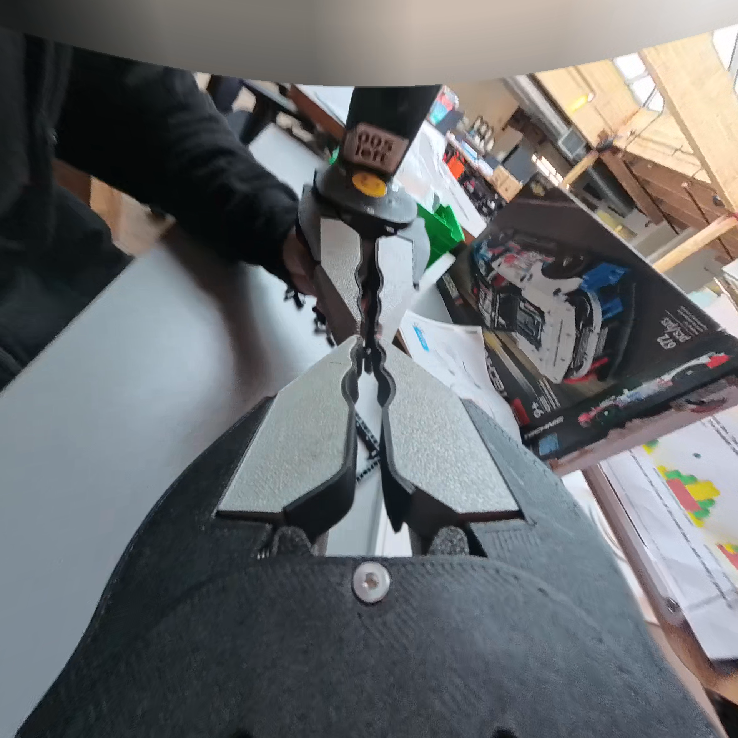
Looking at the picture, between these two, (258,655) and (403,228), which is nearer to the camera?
(258,655)

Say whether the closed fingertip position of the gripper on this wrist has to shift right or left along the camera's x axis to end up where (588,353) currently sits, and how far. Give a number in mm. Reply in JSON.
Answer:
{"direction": "right", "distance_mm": 281}

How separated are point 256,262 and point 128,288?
0.109m

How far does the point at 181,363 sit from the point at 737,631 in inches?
22.08

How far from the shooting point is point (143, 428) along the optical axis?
0.200m

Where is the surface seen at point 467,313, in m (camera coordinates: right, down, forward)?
(0.187, -0.106, 0.589)

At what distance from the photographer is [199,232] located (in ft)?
1.055

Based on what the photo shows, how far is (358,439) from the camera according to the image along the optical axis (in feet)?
0.978

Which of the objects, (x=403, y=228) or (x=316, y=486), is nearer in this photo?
(x=316, y=486)

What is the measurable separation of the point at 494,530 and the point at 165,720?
0.183 ft

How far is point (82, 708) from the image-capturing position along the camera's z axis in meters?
0.038

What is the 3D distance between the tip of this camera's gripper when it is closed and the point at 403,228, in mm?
108

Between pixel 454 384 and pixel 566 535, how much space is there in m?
0.334

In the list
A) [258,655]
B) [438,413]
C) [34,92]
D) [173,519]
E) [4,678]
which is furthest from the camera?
[34,92]

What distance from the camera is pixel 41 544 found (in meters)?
0.147

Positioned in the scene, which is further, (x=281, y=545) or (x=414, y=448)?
(x=414, y=448)

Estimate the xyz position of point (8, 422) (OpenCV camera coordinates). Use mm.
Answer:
(-192, 29, 165)

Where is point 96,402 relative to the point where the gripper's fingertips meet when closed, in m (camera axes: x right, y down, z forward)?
(-0.170, 0.035, 0.040)

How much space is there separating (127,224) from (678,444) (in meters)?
1.636

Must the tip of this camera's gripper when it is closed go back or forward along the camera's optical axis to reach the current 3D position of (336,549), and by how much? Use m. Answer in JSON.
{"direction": "forward", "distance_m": 0.072}

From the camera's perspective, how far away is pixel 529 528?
2.42 inches

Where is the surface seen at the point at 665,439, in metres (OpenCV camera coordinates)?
(0.384, 0.091, 0.401)

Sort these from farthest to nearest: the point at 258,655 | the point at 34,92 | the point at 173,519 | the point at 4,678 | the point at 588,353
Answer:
the point at 588,353
the point at 34,92
the point at 4,678
the point at 173,519
the point at 258,655

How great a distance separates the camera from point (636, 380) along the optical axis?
13.45 inches

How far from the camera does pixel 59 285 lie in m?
0.243

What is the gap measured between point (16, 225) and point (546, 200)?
62.8cm

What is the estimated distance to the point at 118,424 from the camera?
7.60 inches
